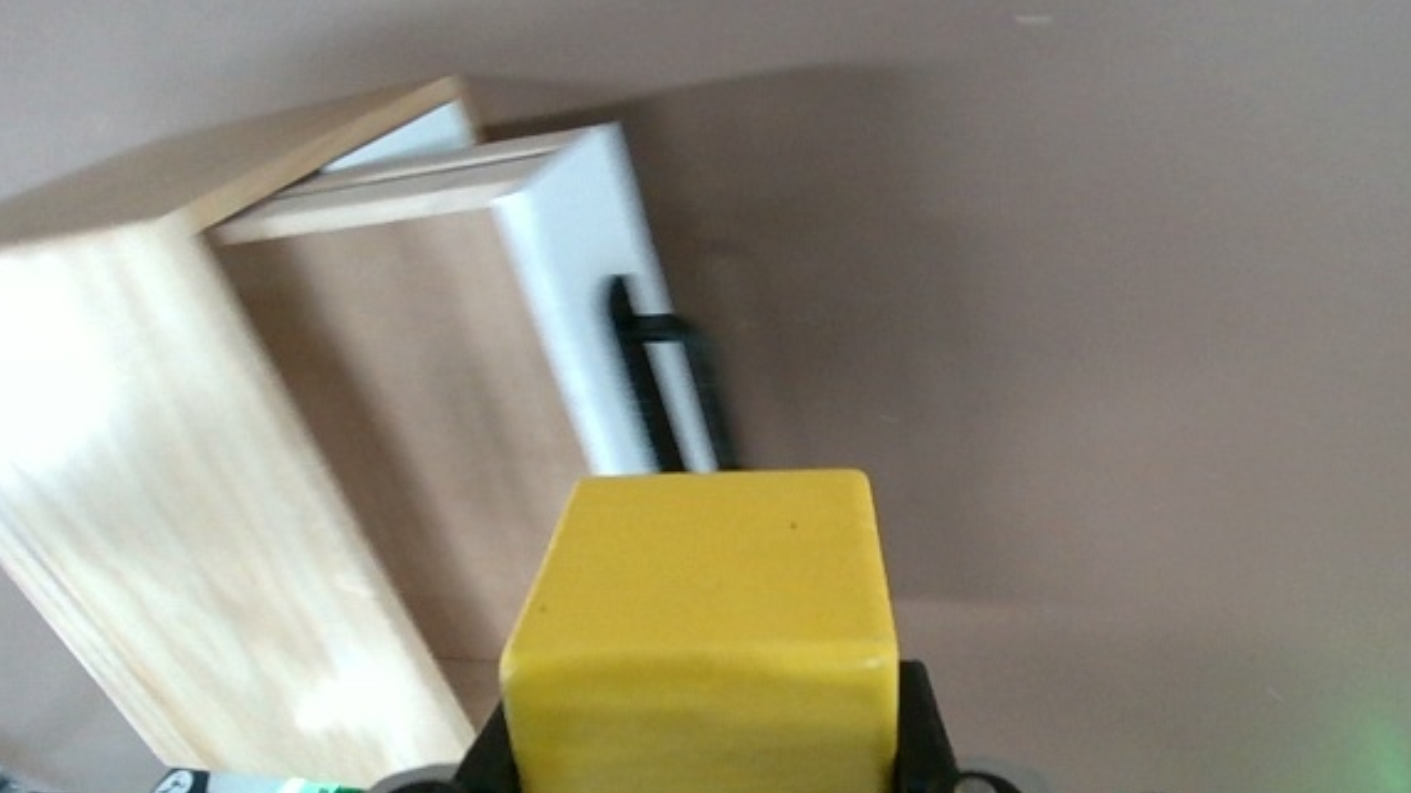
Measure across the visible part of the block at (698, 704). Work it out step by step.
Actual size ≈ 5.2 cm
Endpoints: (506, 711), (898, 698)
Size in pixels = sqrt((898 - 506)^2 + (711 - 698)^2) = 392 px
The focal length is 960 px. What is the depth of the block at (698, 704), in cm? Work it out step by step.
Distance from the camera = focal length * actual size / size in pixels = 960 * 5.2 / 392 = 12.7 cm
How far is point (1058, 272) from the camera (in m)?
0.501
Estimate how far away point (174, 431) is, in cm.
39.0
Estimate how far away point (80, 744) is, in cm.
109.4
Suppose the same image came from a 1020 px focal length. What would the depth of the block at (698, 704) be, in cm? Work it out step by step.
Distance from the camera = focal length * actual size / size in pixels = 1020 * 5.2 / 392 = 13.5 cm
